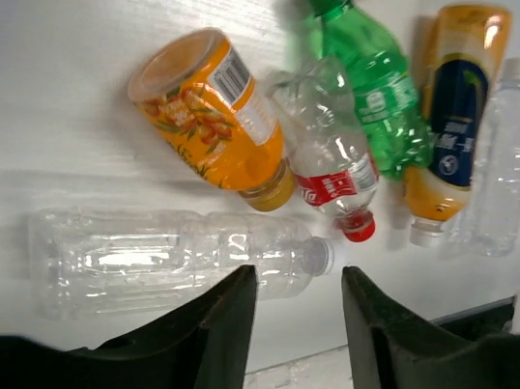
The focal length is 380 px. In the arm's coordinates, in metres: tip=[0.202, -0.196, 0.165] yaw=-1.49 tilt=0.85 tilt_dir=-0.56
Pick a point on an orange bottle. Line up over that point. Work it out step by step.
Orange bottle: pixel (194, 90)
Spot straight below the gripper: (185, 211)
Offset right in the image ≈ -0.011 m, after correcting for the viewing angle (in raw pixels, the point is right of the landing spot)
Offset up in the image ≈ 0.074 m
Image right, in the arm's axes = (cos(yaw), sin(yaw)) = (cos(-1.49), sin(-1.49)) = (0.081, -0.997)
Image up, in the arm's axes = (-sin(yaw), cos(yaw)) = (0.997, 0.081)
Move = offset right · image right + offset up · image up = -0.011 · (0.081, -0.997) + 0.074 · (0.997, 0.081) = (0.073, 0.017) m
Goal = tip + move = (0.202, -0.196) + (0.073, 0.017) = (0.275, -0.179) m
Distance to move = √(0.073² + 0.017²) = 0.075 m
Lined up to begin with (within 0.02 m)? 0.075 ≥ 0.02, so no
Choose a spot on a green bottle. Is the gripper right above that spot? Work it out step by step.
Green bottle: pixel (396, 128)
Spot straight below the gripper: (185, 211)
Offset right in the image ≈ 0.147 m
Offset up in the image ≈ 0.057 m
Image right, in the arm's axes = (cos(yaw), sin(yaw)) = (cos(-1.49), sin(-1.49)) = (0.081, -0.997)
Image up, in the arm's axes = (-sin(yaw), cos(yaw)) = (0.997, 0.081)
Move = offset right · image right + offset up · image up = 0.147 · (0.081, -0.997) + 0.057 · (0.997, 0.081) = (0.069, -0.142) m
Goal = tip + move = (0.202, -0.196) + (0.069, -0.142) = (0.271, -0.338) m
Distance to move = √(0.069² + (-0.142)²) = 0.158 m
Lined up (within 0.02 m)? 0.158 ≥ 0.02, so no
